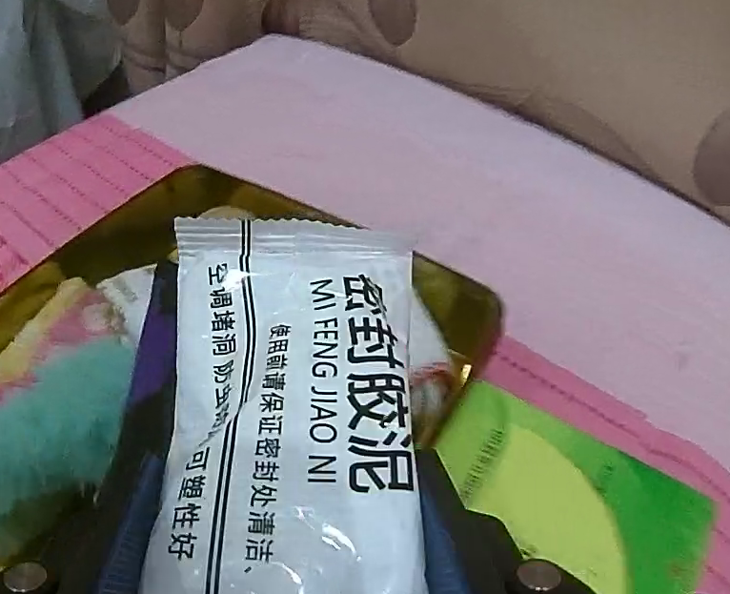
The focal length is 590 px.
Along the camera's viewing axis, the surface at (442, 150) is 15.7 inches out.
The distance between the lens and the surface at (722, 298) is 12.5 inches.
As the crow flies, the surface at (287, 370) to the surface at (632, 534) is 4.4 inches.
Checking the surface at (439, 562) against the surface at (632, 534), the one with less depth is the surface at (439, 562).
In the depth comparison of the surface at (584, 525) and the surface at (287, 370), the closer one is the surface at (287, 370).
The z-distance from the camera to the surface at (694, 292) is 12.6 inches.
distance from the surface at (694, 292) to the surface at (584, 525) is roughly 9.1 inches
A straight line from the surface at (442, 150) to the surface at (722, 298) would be 8.4 inches long.
